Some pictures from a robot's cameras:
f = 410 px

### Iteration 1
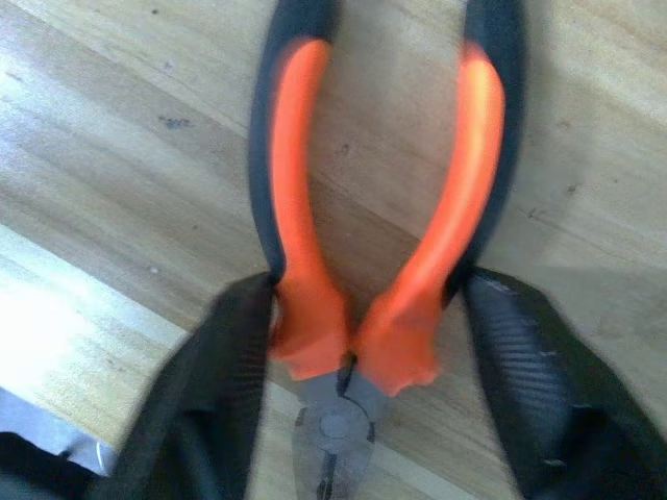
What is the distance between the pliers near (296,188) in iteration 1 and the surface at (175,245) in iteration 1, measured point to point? 4.1 centimetres

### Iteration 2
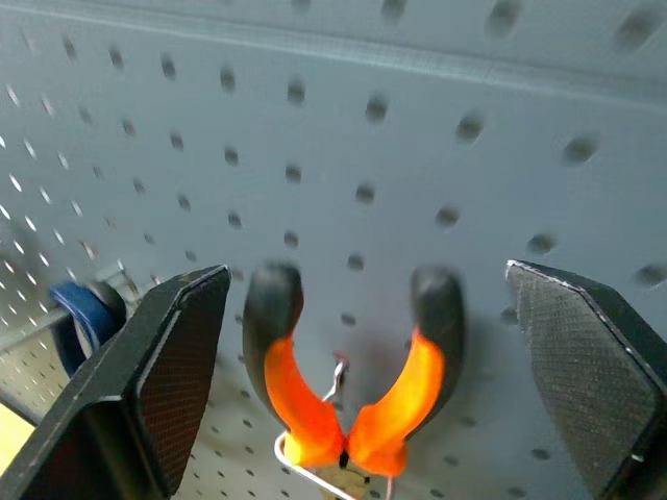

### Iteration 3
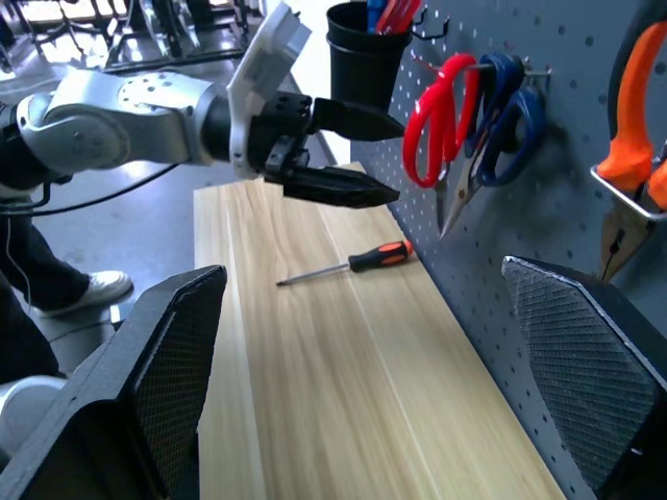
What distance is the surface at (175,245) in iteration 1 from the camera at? 11.0 centimetres
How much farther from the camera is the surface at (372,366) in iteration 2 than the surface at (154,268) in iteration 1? 3.9 centimetres
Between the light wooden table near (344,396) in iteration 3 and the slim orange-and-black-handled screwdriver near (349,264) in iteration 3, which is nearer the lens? the light wooden table
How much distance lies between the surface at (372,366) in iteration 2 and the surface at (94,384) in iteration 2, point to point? 10.8 centimetres
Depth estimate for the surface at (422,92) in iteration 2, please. 10.0 centimetres
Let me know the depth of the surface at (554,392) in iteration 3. 8.3 centimetres
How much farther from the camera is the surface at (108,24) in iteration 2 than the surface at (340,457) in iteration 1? 2.1 centimetres
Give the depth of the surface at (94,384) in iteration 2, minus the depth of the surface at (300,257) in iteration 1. -3.4 centimetres
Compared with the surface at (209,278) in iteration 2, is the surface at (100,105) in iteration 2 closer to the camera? no
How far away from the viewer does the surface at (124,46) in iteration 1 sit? 9.8 centimetres
